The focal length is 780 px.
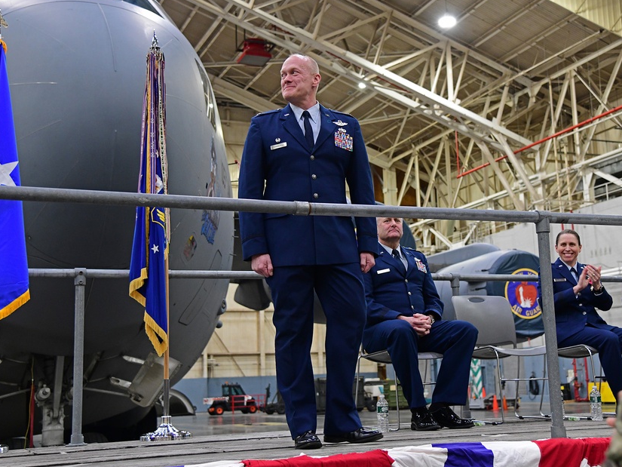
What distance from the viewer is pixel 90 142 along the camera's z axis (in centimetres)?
441

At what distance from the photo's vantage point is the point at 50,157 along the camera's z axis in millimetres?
4371

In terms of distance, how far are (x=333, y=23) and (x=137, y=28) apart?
15.6 metres

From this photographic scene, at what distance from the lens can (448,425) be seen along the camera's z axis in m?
4.23

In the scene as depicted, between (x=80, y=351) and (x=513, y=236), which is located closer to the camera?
(x=80, y=351)

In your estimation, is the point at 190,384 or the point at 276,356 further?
the point at 190,384

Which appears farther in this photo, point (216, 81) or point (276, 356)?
point (216, 81)

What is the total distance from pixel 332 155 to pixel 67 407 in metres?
2.57

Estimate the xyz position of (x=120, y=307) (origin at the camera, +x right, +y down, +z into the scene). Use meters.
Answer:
(-1.15, 0.45, 4.75)

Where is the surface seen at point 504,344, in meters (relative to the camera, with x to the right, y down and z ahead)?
(1.43, 0.82, 5.77)

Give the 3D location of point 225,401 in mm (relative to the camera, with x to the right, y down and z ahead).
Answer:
(-2370, 4683, 21879)

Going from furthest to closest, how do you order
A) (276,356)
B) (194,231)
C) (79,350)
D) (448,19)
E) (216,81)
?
(216,81) → (448,19) → (194,231) → (79,350) → (276,356)

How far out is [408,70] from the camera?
65.0ft

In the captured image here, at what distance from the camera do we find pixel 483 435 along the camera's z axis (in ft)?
11.3

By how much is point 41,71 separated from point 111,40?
494mm

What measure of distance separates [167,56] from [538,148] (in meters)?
16.4

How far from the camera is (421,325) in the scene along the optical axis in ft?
14.5

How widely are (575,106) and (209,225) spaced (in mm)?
15972

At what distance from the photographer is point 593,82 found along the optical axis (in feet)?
66.3

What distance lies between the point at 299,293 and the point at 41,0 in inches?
115

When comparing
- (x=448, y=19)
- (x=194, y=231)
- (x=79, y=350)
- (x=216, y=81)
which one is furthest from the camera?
(x=216, y=81)

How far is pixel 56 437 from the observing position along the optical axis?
463cm

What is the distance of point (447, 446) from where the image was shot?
271cm
